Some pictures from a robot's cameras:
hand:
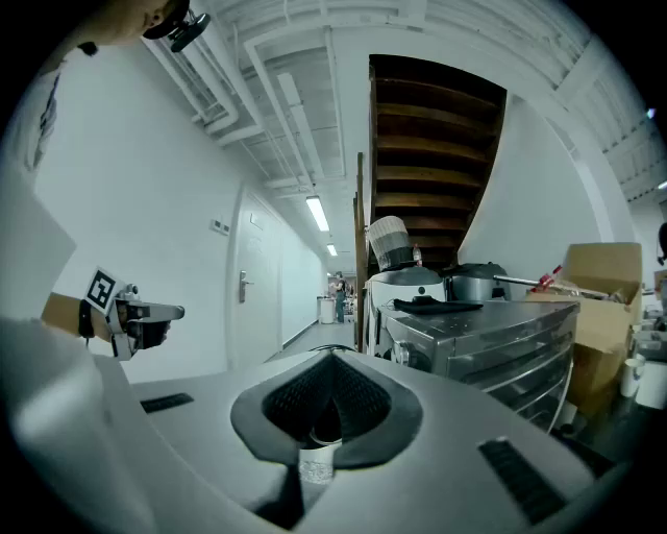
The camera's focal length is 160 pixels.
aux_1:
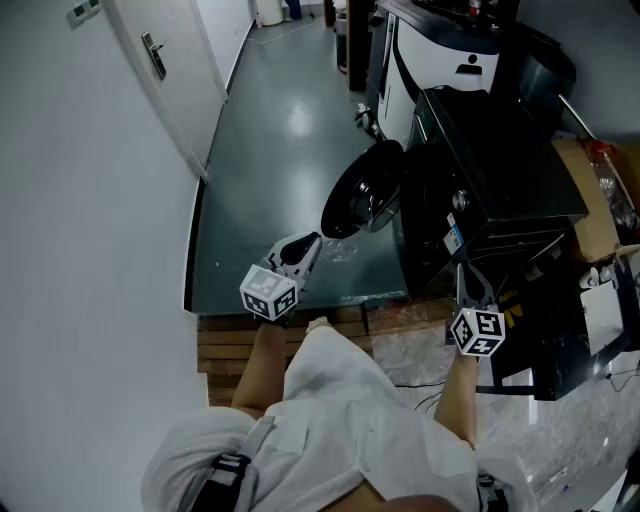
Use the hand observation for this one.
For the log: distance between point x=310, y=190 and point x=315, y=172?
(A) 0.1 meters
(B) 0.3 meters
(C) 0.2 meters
B
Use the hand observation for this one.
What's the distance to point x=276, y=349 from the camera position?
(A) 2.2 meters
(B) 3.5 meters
A
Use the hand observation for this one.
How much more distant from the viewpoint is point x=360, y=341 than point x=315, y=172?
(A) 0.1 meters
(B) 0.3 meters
B
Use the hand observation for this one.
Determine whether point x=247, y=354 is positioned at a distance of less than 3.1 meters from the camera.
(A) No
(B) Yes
B
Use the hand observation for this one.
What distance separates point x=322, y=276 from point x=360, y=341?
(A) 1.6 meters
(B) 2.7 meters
B
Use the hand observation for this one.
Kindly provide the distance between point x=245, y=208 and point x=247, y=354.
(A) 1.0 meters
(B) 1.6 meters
B
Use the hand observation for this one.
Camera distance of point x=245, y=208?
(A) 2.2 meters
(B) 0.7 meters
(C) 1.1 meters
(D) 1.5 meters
D
